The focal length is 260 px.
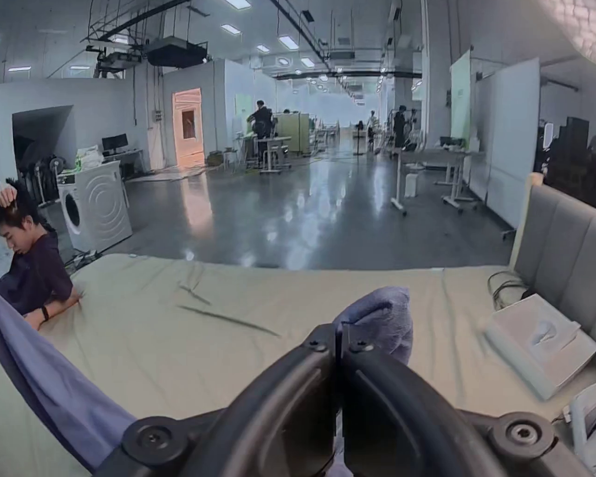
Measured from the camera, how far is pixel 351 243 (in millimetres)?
2293

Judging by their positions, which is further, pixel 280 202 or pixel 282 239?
pixel 280 202

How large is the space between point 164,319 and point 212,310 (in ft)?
0.545

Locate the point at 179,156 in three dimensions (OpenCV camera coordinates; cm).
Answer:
(-354.9, -232.9, 713.1)

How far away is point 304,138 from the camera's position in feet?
20.534

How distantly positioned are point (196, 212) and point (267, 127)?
11.343 ft

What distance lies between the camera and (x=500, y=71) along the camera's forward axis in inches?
80.78

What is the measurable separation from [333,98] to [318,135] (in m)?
1.071

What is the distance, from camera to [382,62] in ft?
19.006

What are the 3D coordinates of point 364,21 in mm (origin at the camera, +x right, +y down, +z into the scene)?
(1585, -5819, 5337)

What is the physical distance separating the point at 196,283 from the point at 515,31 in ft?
24.072

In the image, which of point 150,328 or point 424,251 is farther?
point 424,251

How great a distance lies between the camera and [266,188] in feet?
14.098

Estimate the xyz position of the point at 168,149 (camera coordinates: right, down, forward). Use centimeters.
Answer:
(-391.8, -252.6, 701.4)

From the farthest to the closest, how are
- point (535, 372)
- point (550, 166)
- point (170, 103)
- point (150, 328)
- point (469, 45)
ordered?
point (170, 103) > point (469, 45) > point (550, 166) > point (150, 328) > point (535, 372)

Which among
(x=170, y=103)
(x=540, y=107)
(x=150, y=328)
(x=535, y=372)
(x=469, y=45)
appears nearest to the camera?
(x=535, y=372)

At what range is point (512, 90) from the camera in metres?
1.868

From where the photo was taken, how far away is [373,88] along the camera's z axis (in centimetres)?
582.7

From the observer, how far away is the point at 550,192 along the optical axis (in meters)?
0.590

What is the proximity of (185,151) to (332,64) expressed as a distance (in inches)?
193.51

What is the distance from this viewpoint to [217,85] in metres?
6.168

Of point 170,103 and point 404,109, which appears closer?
point 404,109

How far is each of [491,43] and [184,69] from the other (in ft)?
26.129
